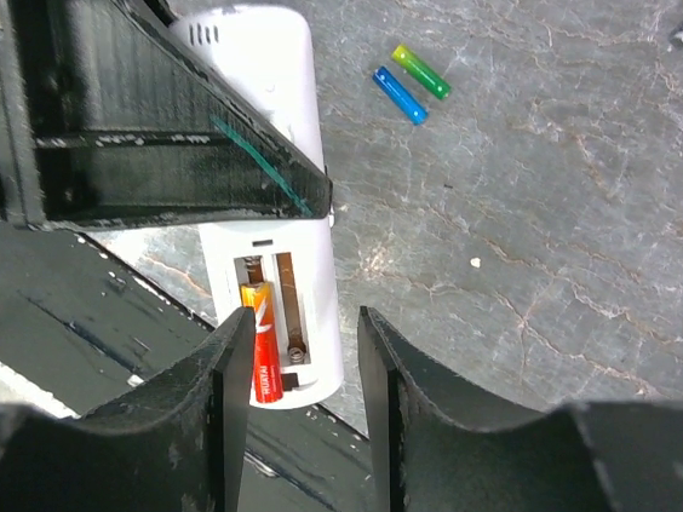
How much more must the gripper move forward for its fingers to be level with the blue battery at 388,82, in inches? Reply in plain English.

The approach depth from the fingertips to the blue battery at 388,82 is about 7.6 inches.

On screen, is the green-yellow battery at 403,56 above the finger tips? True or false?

True.

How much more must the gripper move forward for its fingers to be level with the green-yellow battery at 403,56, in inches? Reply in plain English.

The approach depth from the fingertips to the green-yellow battery at 403,56 is about 8.0 inches.

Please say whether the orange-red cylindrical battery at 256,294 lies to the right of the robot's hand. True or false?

False

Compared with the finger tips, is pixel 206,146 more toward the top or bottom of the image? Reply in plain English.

Pixel 206,146 is nearer the top of the image than the finger tips.

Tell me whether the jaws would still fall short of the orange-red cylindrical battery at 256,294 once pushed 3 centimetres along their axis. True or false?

False

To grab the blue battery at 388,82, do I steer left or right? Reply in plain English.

Measured against the claw, the blue battery at 388,82 lies right.

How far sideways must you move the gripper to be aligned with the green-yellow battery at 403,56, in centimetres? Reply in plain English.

The left-right offset of the green-yellow battery at 403,56 with respect to the end effector is 6.2 centimetres right.

